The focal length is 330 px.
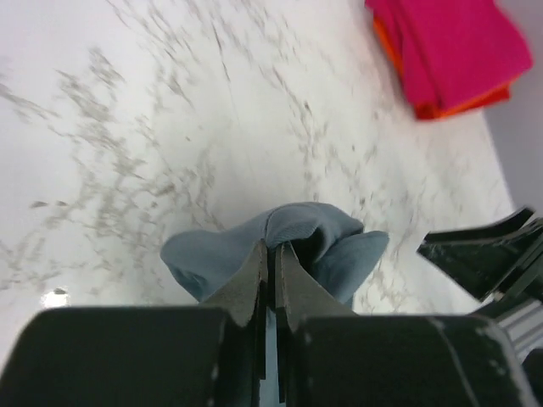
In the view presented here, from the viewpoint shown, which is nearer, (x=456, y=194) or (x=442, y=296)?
(x=442, y=296)

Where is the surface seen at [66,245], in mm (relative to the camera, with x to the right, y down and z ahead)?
(-218, 42, 342)

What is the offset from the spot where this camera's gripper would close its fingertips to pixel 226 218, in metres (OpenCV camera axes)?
(-0.060, -0.002, 0.266)

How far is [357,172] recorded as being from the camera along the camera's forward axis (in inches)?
19.98

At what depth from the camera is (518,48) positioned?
0.55 metres

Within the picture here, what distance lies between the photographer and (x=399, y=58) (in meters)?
0.53

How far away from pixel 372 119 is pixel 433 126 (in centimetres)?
13.8

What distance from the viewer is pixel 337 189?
488 millimetres

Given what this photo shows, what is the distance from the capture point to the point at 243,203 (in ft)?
1.40

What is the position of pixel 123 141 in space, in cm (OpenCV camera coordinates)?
(-17.7, -7.4, 38.1)

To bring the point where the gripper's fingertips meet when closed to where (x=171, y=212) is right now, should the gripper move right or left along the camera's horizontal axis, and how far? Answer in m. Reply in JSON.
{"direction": "left", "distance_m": 0.121}

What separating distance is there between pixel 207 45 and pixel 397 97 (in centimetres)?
32.8

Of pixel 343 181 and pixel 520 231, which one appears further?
pixel 343 181

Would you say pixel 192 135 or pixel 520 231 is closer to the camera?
pixel 520 231

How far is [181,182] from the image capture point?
40.0 centimetres

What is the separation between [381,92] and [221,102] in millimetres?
280

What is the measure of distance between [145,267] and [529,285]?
0.41 m

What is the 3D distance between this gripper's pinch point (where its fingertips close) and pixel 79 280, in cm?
28.6

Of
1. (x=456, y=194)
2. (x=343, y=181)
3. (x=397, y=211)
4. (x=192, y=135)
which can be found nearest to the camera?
(x=192, y=135)

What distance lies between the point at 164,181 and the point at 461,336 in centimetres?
39.3

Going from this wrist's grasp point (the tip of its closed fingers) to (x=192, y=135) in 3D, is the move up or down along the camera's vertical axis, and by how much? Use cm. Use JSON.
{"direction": "up", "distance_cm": 10.6}

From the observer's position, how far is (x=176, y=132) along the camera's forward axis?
16.04 inches

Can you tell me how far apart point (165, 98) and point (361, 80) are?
31.6 centimetres

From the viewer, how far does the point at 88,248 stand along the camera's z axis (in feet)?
1.15

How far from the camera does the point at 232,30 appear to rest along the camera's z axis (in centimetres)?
46.3

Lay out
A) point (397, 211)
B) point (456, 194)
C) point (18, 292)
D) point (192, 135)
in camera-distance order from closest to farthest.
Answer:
point (18, 292)
point (192, 135)
point (397, 211)
point (456, 194)

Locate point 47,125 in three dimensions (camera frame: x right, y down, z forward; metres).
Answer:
(-0.246, -0.086, 0.353)
